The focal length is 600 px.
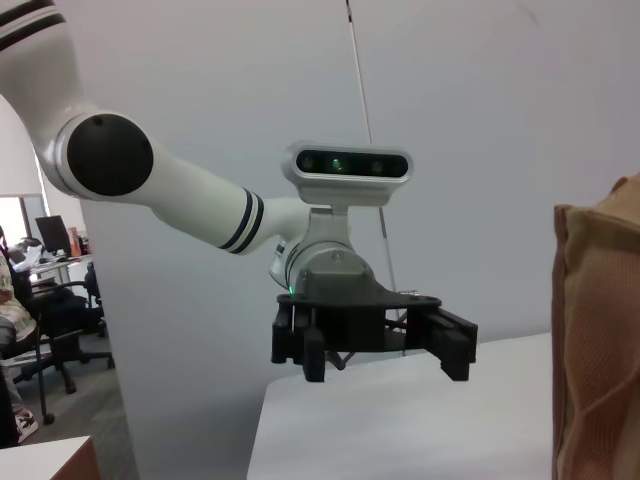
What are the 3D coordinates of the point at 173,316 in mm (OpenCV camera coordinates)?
(-212, 104, 841)

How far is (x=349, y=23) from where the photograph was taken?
810 mm

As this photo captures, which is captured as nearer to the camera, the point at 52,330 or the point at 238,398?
the point at 238,398

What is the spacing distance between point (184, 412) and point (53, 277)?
4.93 metres

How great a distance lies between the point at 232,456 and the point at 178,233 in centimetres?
32.3

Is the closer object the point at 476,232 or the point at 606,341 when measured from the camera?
the point at 606,341

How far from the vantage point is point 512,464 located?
1.650 ft

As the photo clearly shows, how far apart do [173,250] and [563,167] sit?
1.782ft

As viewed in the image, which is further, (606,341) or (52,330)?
(52,330)

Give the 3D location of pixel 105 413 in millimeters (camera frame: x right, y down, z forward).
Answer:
(-1160, 903, 3203)

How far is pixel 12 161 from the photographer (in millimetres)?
5650

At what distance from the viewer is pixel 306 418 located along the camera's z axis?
0.67 m

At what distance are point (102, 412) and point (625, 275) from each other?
10.935 feet

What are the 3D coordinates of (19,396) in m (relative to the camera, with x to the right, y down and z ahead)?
(-1.686, 0.852, 3.355)

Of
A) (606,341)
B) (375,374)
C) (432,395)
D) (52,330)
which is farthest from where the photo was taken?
(52,330)

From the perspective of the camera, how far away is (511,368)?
719mm

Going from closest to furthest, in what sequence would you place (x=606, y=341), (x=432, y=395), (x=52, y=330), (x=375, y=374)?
(x=606, y=341) < (x=432, y=395) < (x=375, y=374) < (x=52, y=330)

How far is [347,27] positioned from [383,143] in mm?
160

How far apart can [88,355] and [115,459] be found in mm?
1951

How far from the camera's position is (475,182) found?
0.83 m

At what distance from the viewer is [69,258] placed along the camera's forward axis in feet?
18.59

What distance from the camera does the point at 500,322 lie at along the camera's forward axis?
84.7 cm

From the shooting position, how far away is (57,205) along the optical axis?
18.965 ft
